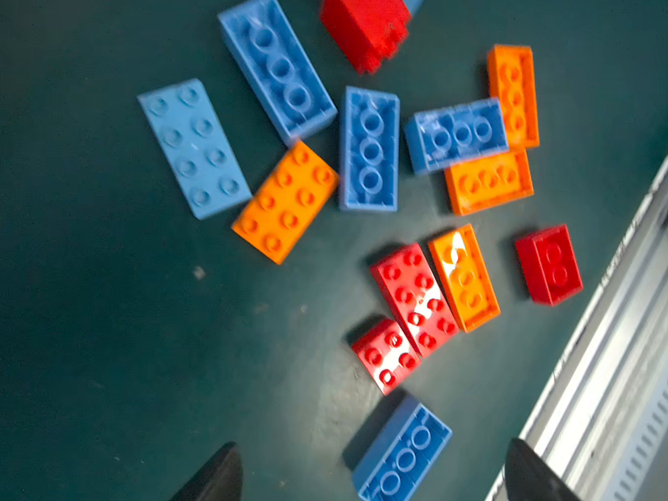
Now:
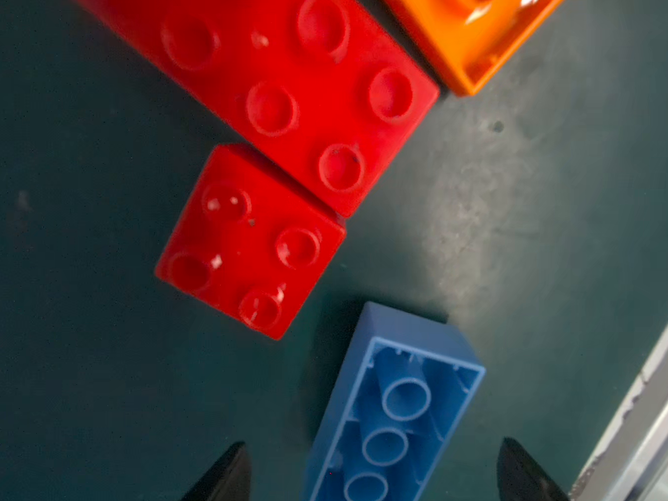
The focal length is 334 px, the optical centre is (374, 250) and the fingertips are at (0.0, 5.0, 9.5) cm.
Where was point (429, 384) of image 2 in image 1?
[430, 432]
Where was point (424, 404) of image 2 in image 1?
[426, 441]
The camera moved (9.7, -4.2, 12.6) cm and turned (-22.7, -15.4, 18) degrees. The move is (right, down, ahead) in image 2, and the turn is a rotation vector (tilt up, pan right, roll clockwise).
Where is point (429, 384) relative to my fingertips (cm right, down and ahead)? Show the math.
Match in image 1: (430, 432)
Lens distortion: small, but non-square pixels can throw off triangulation
Depth by eye ≈ 9.9 cm
Right of the camera ≈ 1.6 cm
Down from the camera ≈ 3.7 cm
From the fingertips = (right, down, depth) - fingertips = (1.6, 3.7, 9.9) - (0.0, 5.0, 9.5) = (1.6, -1.3, 0.4) cm
Between the fingers? maybe
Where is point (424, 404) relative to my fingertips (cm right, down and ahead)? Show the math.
Match in image 1: (426, 441)
Lens distortion: small, but non-square pixels can throw off triangulation
Depth by eye ≈ 9.0 cm
Right of the camera ≈ 1.4 cm
Down from the camera ≈ 3.9 cm
From the fingertips = (right, down, depth) - fingertips = (1.4, 3.9, 9.0) - (0.0, 5.0, 9.5) = (1.4, -1.1, -0.5) cm
Between the fingers? maybe
